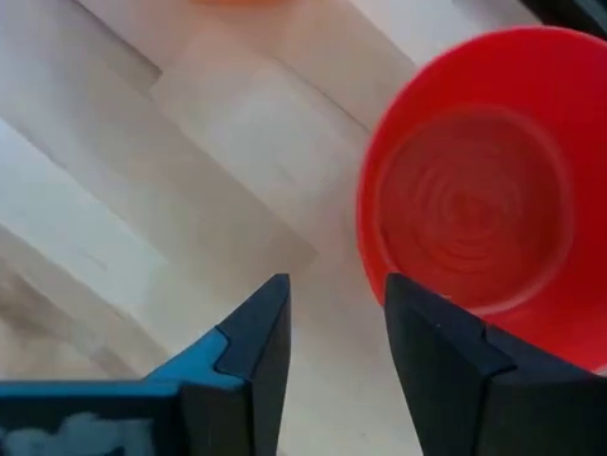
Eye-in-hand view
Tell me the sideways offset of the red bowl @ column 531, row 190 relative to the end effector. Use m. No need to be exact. right by 0.09 m
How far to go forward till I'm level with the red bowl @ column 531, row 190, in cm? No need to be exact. 8 cm
